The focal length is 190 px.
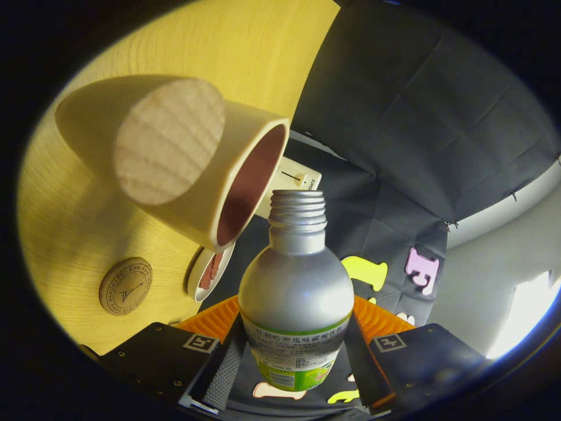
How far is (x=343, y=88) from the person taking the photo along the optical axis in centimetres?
64.8

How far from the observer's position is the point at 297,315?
2.96 inches

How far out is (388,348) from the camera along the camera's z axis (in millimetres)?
51

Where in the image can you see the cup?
[189,158]

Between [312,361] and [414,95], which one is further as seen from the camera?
[414,95]

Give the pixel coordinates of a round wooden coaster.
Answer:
(125,287)

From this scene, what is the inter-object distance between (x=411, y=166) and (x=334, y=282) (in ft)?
3.470

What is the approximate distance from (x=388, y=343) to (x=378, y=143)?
0.988 meters

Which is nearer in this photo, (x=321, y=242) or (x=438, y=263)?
(x=321, y=242)

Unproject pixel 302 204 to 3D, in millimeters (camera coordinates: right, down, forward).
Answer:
(10, -3, 89)

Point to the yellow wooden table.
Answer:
[72, 216]

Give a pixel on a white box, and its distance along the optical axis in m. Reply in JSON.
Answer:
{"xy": [297, 179], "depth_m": 0.435}

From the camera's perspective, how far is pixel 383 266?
788 millimetres

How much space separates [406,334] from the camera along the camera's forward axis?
0.190ft

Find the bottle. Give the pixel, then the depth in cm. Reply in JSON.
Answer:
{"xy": [297, 292], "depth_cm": 7.9}

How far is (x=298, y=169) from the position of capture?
44.4 cm

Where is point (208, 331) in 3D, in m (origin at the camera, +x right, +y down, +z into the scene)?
(-0.041, 0.074, 0.078)

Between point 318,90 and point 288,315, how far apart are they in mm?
940

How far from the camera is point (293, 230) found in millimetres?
89

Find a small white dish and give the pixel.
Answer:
(201, 294)

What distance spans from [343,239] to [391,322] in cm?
75.4

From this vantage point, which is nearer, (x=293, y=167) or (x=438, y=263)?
(x=293, y=167)

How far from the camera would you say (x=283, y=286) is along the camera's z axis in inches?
3.20
